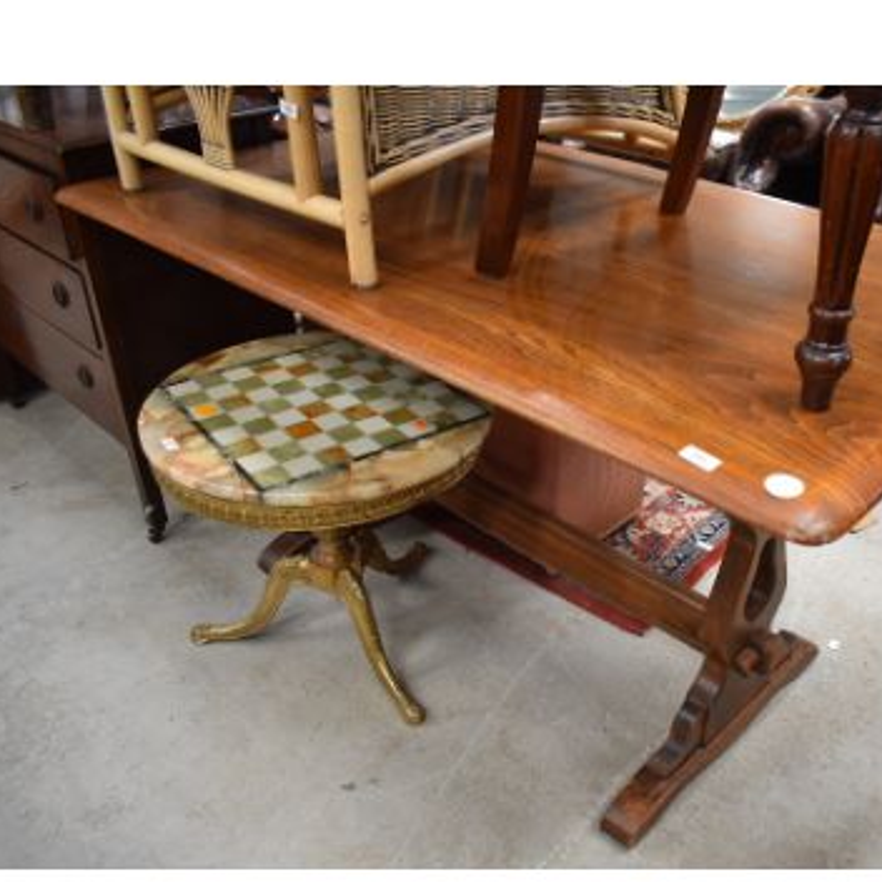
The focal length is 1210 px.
Input: Say which is nearer to the lens: the turned wooden leg located at (843, 239) or the wicker back chair located at (369, 141).
Output: the turned wooden leg
Input: Which one is deeper in the image, the spot at pixel (665, 362) or the spot at pixel (161, 640)?
Output: the spot at pixel (161, 640)
Input: 1m — is the round occasional table located at (309, 464) closer than that to the camera? Return a boolean.
Output: false
Input: Need depth of the spot at pixel (580, 479) from the camera. Use meters.
Output: 2.29m
Input: What distance is the spot at pixel (324, 727) from the camera at? Use meters.
Output: 2.01m
Input: distance from the wicker back chair located at (369, 141) to the turned wooden leg located at (843, 239)? Use meters.
Output: 0.69m
